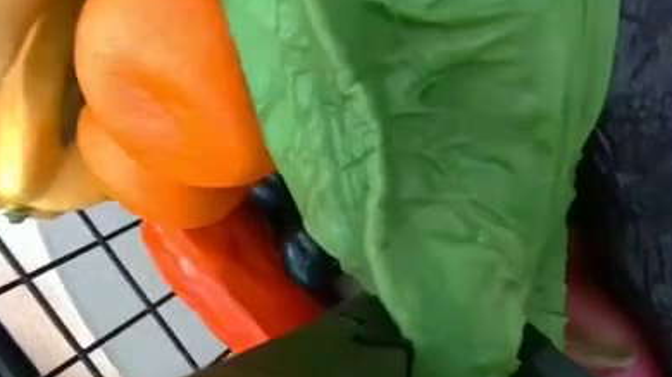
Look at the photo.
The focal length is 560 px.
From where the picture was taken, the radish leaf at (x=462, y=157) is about 7.5 cm away.
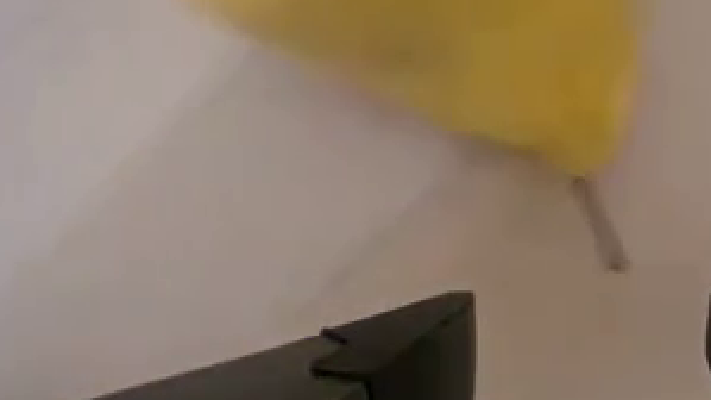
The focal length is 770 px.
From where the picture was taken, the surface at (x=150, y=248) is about 16.9 cm away.
